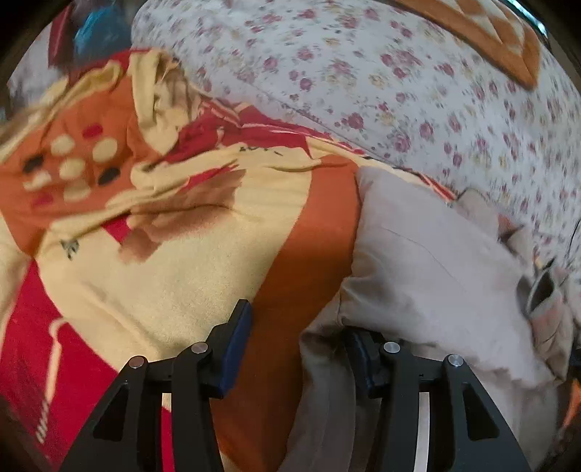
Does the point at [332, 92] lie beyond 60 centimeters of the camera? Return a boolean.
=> false
